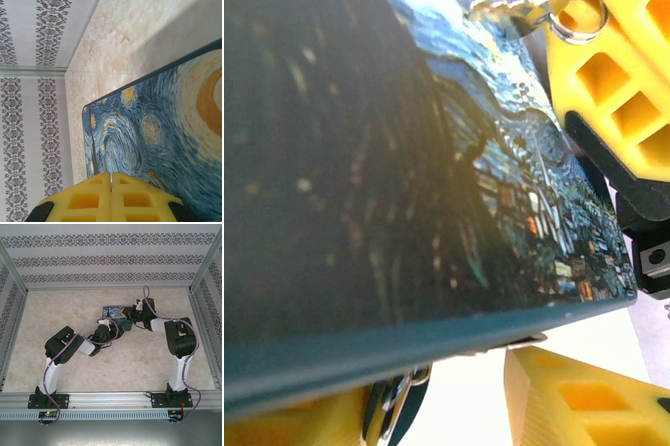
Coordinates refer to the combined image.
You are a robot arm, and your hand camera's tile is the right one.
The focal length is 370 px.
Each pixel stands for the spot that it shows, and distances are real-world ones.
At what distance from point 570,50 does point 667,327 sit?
1.806ft

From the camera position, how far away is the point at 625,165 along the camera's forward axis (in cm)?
9.7

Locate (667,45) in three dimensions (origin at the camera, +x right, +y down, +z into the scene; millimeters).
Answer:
(46, -37, 76)

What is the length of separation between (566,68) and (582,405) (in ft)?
0.250

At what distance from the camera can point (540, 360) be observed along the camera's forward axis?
3.13 inches

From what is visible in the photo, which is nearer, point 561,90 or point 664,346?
point 561,90

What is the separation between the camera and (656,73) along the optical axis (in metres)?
0.081

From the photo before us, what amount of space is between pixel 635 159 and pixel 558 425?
68mm

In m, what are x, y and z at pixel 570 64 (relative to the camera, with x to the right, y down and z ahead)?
(0.030, -0.038, 0.089)

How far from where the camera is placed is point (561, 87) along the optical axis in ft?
0.306

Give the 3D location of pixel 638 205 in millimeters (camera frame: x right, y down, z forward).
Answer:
(53, -5, 102)

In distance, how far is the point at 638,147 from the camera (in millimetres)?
93

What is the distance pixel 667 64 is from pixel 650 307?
542mm

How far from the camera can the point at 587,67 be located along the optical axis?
0.093 metres

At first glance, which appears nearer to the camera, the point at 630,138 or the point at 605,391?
the point at 605,391

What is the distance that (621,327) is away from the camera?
0.420m

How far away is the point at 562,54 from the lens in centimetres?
8.8

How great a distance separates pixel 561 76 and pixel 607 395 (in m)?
0.073

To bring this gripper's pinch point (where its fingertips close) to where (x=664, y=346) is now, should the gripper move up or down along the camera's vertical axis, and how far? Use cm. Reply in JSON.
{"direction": "down", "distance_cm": 14.0}

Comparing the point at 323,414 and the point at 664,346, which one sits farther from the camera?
the point at 664,346

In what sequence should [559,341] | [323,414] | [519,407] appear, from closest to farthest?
[323,414] → [519,407] → [559,341]

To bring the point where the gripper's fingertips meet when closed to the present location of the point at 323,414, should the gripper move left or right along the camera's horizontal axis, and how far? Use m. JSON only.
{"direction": "left", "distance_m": 0.018}

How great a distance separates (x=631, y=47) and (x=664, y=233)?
76mm

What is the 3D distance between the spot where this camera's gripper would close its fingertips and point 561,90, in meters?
0.075

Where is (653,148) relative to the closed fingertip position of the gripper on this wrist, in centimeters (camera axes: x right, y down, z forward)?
(5.4, -5.4, 0.0)

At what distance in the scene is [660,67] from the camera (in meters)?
0.079

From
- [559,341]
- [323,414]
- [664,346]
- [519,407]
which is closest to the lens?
[323,414]
